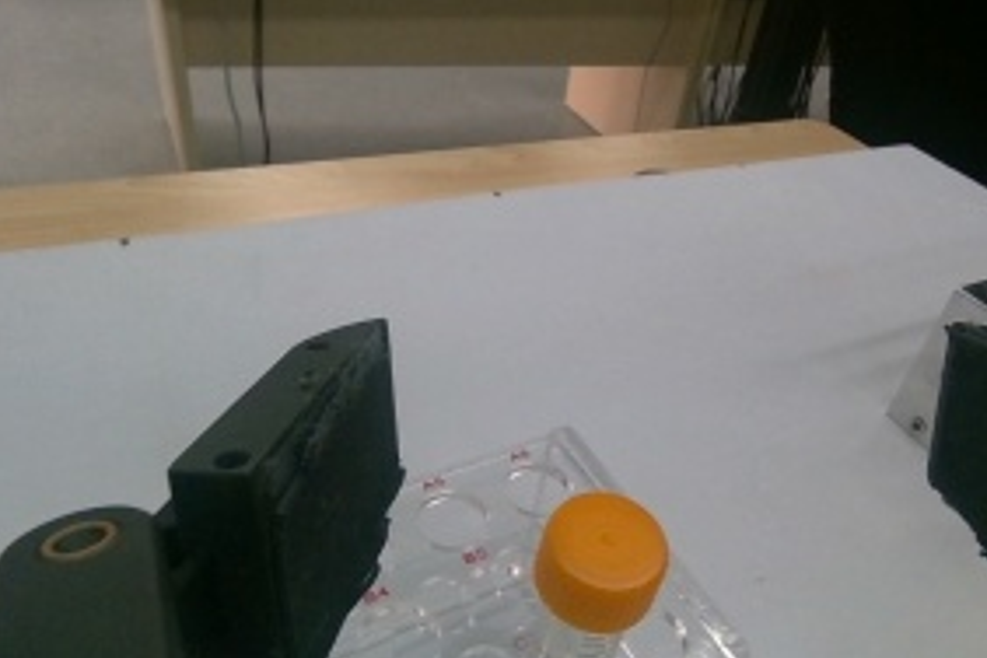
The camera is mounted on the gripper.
width of the orange cap @ (607, 551)	0.021 meters.
the orange cap @ (607, 551) z-depth	0.121 meters.
